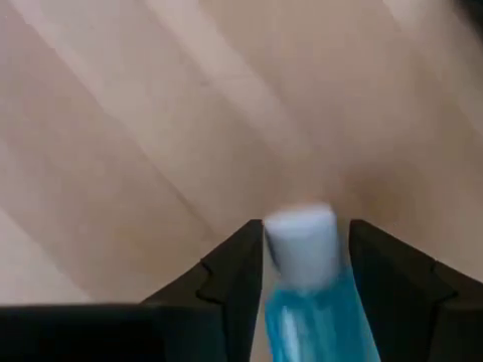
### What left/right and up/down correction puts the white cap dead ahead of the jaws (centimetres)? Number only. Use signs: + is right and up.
-0.4, 0.4

